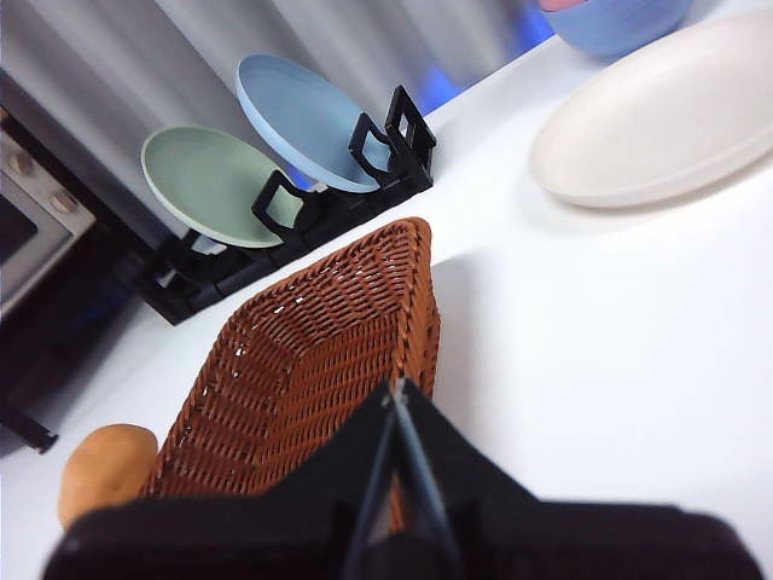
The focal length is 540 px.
[request] If the end effector should aim straight at the potato @ (106, 473), what in-plane move is needed? In m, please.
[reply] Left by 0.196 m, down by 0.178 m
[request] What's the sideways correction so the jaws line up with the cream plate @ (652, 115)? In m, please.
[reply] Right by 0.195 m
[request] From the tips of the fingers, how far forward along the approach axis is the cream plate @ (652, 115)? In m, please.
[reply] 0.332 m
[request] Quick one: in the hand's frame, is the cream plate @ (652, 115) up or down from the tool line, and how far? In m, please.
[reply] Up by 0.044 m
[request] Please estimate how far the potato @ (106, 473) lies ahead of the gripper tips along its pointing axis. In m, please.
[reply] 0.195 m
